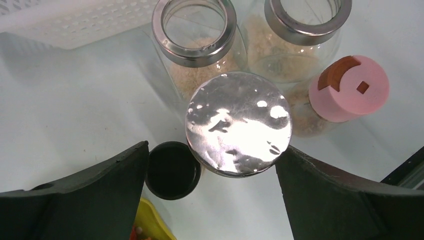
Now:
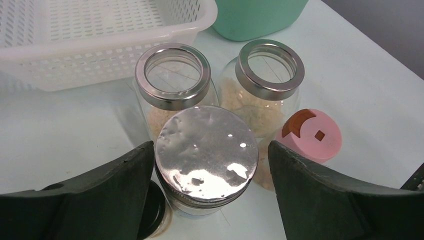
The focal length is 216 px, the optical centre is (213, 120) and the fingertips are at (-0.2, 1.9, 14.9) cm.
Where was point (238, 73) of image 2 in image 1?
[268, 15]
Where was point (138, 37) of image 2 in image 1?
out of view
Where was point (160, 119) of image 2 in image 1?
[184, 76]
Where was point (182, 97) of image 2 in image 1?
[206, 54]
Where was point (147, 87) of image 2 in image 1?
[166, 43]
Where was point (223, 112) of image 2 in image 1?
[253, 78]
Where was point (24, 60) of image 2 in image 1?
[37, 24]
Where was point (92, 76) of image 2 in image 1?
[107, 28]
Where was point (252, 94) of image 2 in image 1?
[284, 39]
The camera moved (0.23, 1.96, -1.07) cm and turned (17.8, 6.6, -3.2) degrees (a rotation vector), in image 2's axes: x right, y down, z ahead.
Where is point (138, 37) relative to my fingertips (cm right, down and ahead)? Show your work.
In image 1: out of view, so can't triangulate
Estimated depth ≈ 20.9 cm
Right of the camera ≈ -7.4 cm
Down from the camera ≈ -8.1 cm
From the fingertips = (right, down, depth) - fingertips = (-7.4, -8.1, 20.9) - (-0.2, 1.9, 14.9) = (-7.2, -10.0, 6.0) cm
Would the fingertips close on that exact spot? no
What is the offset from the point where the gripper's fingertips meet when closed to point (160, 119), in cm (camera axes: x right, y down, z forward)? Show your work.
In image 1: (184, 76)
Lens distortion: small
Corrected for the turn = (184, 76) rotated by (-17.8, -6.6, 3.2) degrees = (159, 141)
Shift in y = 141 - 119 = 22 px
Pixels from centre = 141 - 120 = 21 px
Depth = (focal length * move down - pixels from centre * move ahead) / shift = (216 * 1.96 - 21 * (-1.07)) / 22 = (423.36 - (-22.47)) / 22 = 445.83 / 22 = 20.3 cm
Right of the camera = (x - centre x) * depth / focal length = (160 - 213) * 20.3 / 216 = -5.0 cm
Down from the camera = (y - centre y) * depth / focal length = (119 - 120) * 20.3 / 216 = -0.1 cm
From the fingertips = (right, down, depth) - fingertips = (-5.0, -0.1, 20.3) - (-0.2, 1.9, 14.9) = (-4.8, -2.0, 5.4) cm
Would the fingertips close on that exact spot? no
